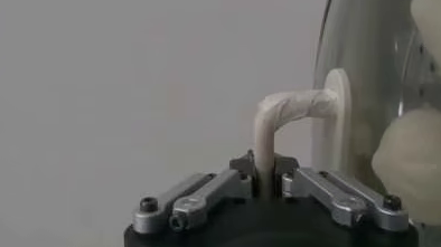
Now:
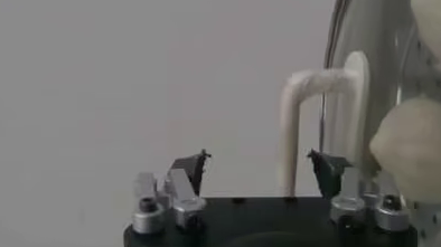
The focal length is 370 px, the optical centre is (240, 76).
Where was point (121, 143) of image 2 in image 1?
[111, 163]
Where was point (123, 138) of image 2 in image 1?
[113, 157]
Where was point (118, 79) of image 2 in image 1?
[104, 95]
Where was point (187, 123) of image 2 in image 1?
[180, 137]
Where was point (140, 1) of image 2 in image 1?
[123, 10]
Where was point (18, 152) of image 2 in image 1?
[2, 179]
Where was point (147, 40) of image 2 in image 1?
[133, 52]
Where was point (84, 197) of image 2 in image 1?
[76, 222]
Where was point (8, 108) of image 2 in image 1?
out of view
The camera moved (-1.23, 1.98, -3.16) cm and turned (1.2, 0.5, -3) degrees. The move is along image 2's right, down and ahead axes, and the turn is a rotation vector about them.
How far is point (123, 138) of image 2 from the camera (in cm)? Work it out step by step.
Match in image 1: (113, 157)
Lens distortion: small
Corrected for the turn = (113, 157) rotated by (-1.2, -0.5, 3) degrees = (104, 159)
Disparity in y = 159 - 138 = 21 px
Pixels from centre = 159 - 76 = 83 px
Depth = (focal length · move down - pixels from centre · move ahead) / disparity = (370 · 1.98 - 83 · (-3.16)) / 21 = (732.6 - (-262.28)) / 21 = 994.88 / 21 = 47.4 cm
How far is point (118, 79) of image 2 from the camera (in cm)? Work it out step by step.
Match in image 1: (104, 95)
Lens distortion: small
Corrected for the turn = (104, 95) rotated by (-1.2, -0.5, 3) degrees = (99, 96)
Disparity in x = 99 - 118 = -19 px
Pixels from centre = 99 - 240 = -141 px
Depth = (focal length · move right - pixels from centre · move ahead) / disparity = (370 · (-1.23) - (-141) · (-3.16)) / (-19) = (-455.1 - 445.56) / (-19) = -900.66 / (-19) = 47.4 cm
